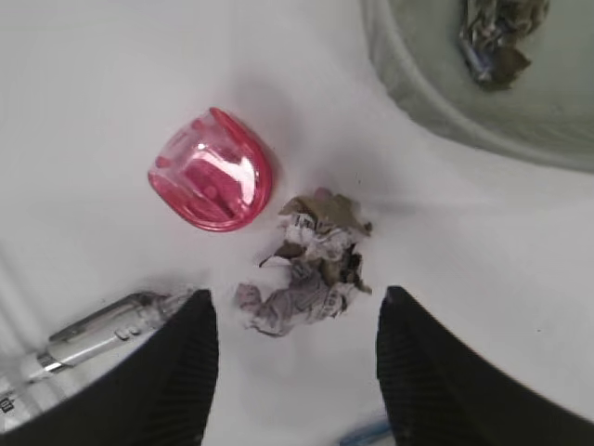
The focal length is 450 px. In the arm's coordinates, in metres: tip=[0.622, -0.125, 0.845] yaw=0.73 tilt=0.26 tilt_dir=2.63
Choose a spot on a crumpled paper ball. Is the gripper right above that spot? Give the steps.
Crumpled paper ball: pixel (306, 269)
Where the gripper would land: (302, 259)
Error right in the picture ≈ 0.002 m
Error up in the picture ≈ -0.004 m
Picture right, in the arm's axes = (cos(yaw), sin(yaw)) = (cos(0.73), sin(0.73)) = (0.745, 0.667)
Picture up, in the arm's axes = (-sin(yaw), cos(yaw)) = (-0.667, 0.745)
Move = error right × picture right + error up × picture up = 0.002 × (0.745, 0.667) + (-0.004) × (-0.667, 0.745) = (0.004, -0.002) m
Target = tip + move = (0.622, -0.125) + (0.004, -0.002) = (0.626, -0.127) m
Length of the move = √(0.004² + (-0.002)²) = 0.004 m
Lined up (within 0.02 m)? 0.004 < 0.02, so yes
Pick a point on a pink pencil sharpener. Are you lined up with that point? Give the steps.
Pink pencil sharpener: pixel (212, 169)
Where the gripper would land: (302, 259)
Error right in the picture ≈ -0.031 m
Error up in the picture ≈ 0.031 m
Picture right, in the arm's axes = (cos(yaw), sin(yaw)) = (cos(0.73), sin(0.73)) = (0.745, 0.667)
Picture up, in the arm's axes = (-sin(yaw), cos(yaw)) = (-0.667, 0.745)
Move = error right × picture right + error up × picture up = -0.031 × (0.745, 0.667) + 0.031 × (-0.667, 0.745) = (-0.044, 0.002) m
Target = tip + move = (0.622, -0.125) + (-0.044, 0.002) = (0.578, -0.123) m
Length of the move = √((-0.044)² + 0.002²) = 0.044 m
Lined up (within 0.02 m)? 0.044 ≥ 0.02, so no
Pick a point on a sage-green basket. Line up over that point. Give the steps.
Sage-green basket: pixel (418, 88)
Where the gripper would land: (302, 259)
Error right in the picture ≈ 0.041 m
Error up in the picture ≈ 0.058 m
Picture right, in the arm's axes = (cos(yaw), sin(yaw)) = (cos(0.73), sin(0.73)) = (0.745, 0.667)
Picture up, in the arm's axes = (-sin(yaw), cos(yaw)) = (-0.667, 0.745)
Move = error right × picture right + error up × picture up = 0.041 × (0.745, 0.667) + 0.058 × (-0.667, 0.745) = (-0.008, 0.071) m
Target = tip + move = (0.622, -0.125) + (-0.008, 0.071) = (0.614, -0.054) m
Length of the move = √((-0.008)² + 0.071²) = 0.071 m
Lined up to begin with (within 0.02 m)? 0.071 ≥ 0.02, so no
